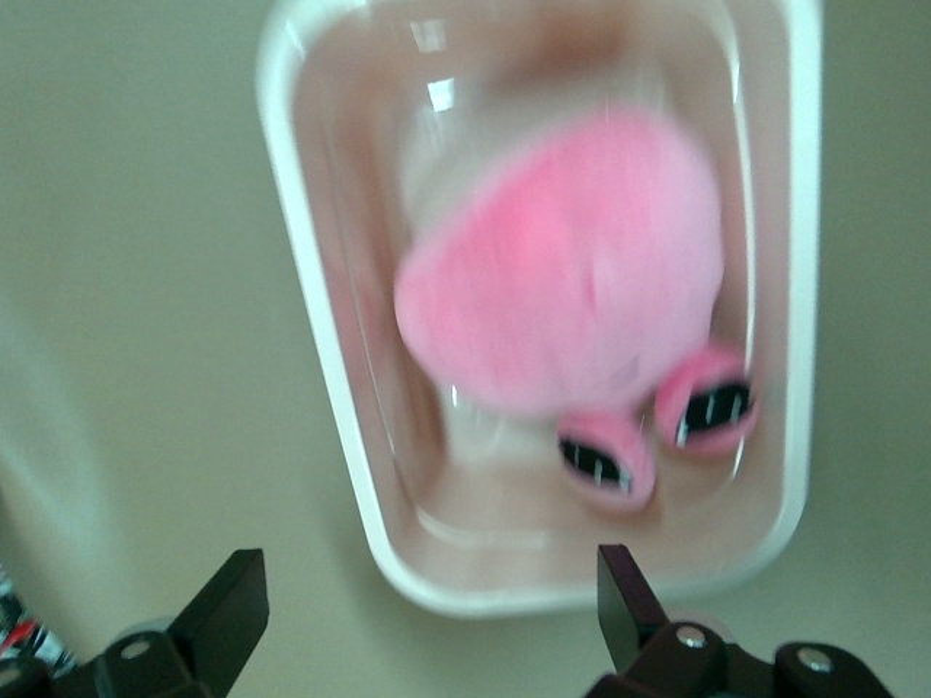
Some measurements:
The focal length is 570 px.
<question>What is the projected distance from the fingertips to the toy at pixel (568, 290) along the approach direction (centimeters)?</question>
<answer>Roughly 12 centimeters ahead of the tips.</answer>
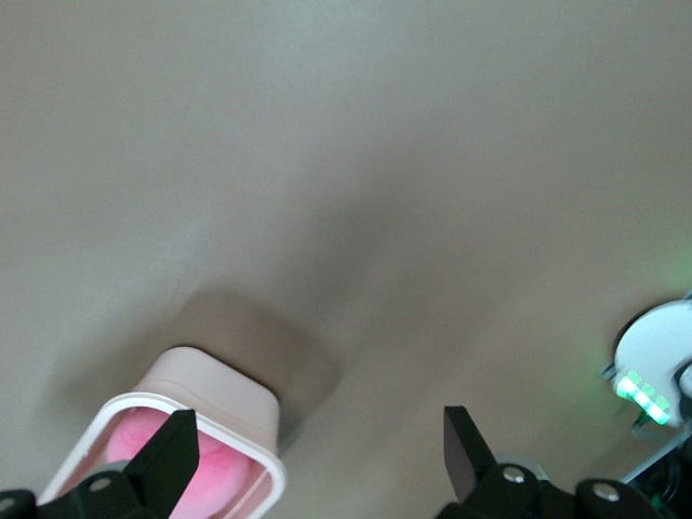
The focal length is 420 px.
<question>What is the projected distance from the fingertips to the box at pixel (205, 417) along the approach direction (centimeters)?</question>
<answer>Roughly 30 centimeters ahead of the tips.</answer>
